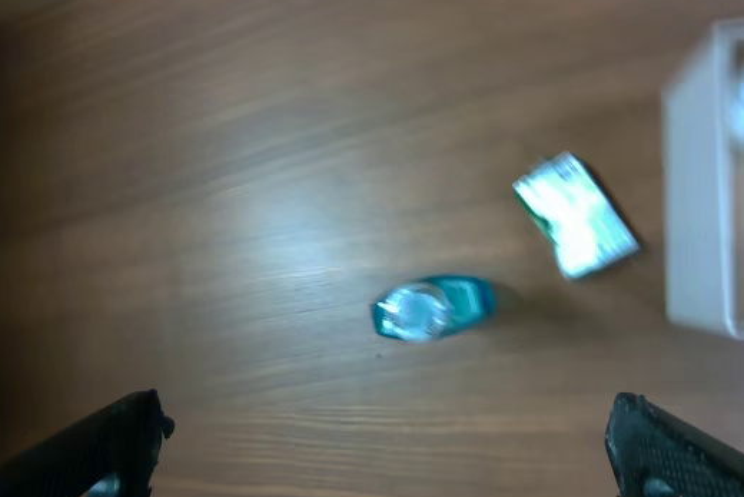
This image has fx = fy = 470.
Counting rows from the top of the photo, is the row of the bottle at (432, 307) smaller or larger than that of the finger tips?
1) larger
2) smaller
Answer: 2
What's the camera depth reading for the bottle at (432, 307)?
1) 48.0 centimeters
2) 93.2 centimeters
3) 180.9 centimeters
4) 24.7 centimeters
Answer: 4
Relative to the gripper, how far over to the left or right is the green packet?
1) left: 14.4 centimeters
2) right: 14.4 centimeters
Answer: 2
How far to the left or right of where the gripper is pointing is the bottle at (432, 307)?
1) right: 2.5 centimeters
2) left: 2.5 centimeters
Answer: 1
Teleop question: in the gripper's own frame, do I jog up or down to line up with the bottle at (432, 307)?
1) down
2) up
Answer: 1
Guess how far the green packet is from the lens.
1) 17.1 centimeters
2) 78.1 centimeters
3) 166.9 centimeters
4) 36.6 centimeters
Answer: 4
